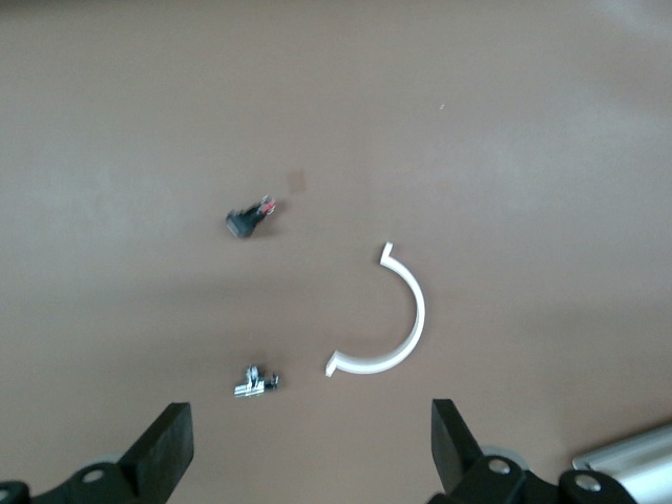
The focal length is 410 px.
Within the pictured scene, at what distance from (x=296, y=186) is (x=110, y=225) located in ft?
0.88

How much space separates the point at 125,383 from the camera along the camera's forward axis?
0.59m

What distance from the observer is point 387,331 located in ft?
1.85

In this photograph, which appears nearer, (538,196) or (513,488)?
(513,488)

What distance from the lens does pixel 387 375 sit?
56.9 centimetres

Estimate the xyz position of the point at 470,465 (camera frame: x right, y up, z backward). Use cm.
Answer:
(3.6, -5.7, -11.1)

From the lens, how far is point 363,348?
566 millimetres

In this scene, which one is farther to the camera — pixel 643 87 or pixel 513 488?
pixel 643 87

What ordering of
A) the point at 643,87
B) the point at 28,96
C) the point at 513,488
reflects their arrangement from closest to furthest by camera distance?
the point at 513,488 → the point at 643,87 → the point at 28,96

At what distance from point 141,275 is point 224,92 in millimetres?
278

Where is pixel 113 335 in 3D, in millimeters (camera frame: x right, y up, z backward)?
(-324, -113, -581)

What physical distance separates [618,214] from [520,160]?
0.495 feet

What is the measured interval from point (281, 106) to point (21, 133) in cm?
36.7

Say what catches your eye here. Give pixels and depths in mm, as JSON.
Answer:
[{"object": "white C-shaped strip", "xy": [421, 316], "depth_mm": 544}, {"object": "black-and-red switch", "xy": [248, 218], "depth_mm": 522}]

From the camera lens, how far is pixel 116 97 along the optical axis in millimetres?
551

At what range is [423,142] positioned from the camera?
54.0cm

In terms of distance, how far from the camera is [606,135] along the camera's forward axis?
52.9 centimetres

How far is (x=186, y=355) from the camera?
57.9 cm
